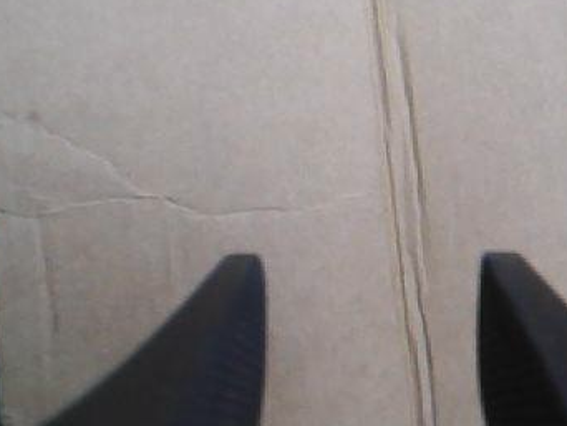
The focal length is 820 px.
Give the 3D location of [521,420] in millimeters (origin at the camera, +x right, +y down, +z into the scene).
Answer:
(27, 24, 97)

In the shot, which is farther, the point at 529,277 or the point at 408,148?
the point at 408,148

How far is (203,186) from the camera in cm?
22.4

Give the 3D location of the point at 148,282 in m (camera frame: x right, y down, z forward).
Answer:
(-0.035, 0.018, 0.229)

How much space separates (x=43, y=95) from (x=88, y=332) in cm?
6.4

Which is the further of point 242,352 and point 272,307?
point 272,307

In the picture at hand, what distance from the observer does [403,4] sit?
0.213 meters

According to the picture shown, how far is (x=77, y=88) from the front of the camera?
0.226m

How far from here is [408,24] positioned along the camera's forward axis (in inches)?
8.41

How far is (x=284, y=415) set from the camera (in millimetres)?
228

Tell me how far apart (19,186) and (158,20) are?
57 millimetres

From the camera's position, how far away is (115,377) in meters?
0.089

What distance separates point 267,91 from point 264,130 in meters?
0.010

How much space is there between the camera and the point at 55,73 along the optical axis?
0.742 feet

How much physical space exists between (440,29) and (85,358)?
0.419 ft

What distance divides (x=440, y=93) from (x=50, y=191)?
0.107 meters

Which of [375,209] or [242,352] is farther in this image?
[375,209]

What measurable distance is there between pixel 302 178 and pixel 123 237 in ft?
0.165

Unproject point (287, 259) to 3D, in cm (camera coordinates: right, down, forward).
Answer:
(0.1, 1.2, 22.4)

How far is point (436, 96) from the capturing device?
0.704 ft

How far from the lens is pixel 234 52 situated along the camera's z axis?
0.220 metres
